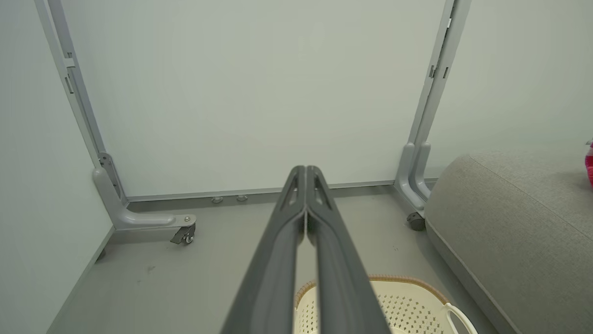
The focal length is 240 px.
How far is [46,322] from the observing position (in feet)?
1.36

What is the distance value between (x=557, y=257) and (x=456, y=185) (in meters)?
0.24

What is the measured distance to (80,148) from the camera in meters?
0.52

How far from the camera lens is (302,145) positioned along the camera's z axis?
77.8 centimetres

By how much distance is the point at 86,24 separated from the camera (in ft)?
1.69

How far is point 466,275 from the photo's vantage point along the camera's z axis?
0.55 m

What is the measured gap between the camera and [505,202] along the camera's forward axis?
0.47 meters

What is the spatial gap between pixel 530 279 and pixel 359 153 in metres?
0.53

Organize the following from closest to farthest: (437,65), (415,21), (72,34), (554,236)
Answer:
(554,236), (72,34), (415,21), (437,65)

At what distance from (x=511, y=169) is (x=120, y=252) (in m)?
1.00

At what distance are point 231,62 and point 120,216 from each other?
1.646 ft

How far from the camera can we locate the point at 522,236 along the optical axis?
0.42 metres

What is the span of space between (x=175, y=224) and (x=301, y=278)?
15.00 inches

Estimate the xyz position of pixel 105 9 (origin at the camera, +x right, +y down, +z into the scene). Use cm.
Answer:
(-42.6, -35.2, 50.9)

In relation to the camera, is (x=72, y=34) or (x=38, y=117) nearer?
(x=38, y=117)

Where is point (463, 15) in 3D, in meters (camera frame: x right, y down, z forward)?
(0.480, -0.435, 0.657)

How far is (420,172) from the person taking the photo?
898mm

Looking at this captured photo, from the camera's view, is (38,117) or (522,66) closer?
(38,117)

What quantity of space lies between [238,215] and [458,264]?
64.6 centimetres

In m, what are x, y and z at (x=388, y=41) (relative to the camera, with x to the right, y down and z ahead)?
(0.259, -0.353, 0.661)

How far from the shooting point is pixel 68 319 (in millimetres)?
522

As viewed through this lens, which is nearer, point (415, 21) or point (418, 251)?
point (415, 21)

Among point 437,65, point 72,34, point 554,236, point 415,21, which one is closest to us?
point 554,236
